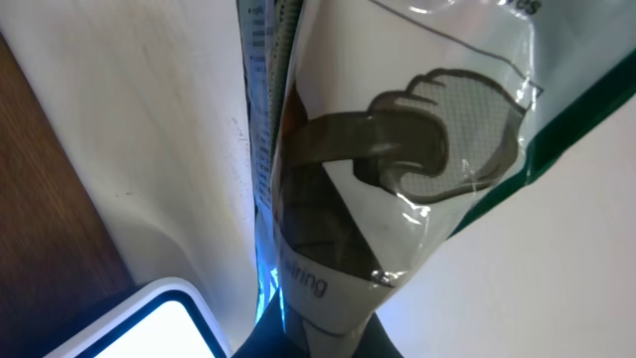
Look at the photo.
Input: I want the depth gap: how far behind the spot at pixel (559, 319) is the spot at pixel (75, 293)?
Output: ~3.8 cm
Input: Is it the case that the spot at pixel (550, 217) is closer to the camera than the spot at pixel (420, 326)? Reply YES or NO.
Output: YES
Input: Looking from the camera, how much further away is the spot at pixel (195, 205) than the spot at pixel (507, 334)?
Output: ~3.8 cm
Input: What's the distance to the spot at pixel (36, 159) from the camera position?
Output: ~23.6 cm
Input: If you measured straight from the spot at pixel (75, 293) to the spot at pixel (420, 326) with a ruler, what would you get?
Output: ~24.2 cm
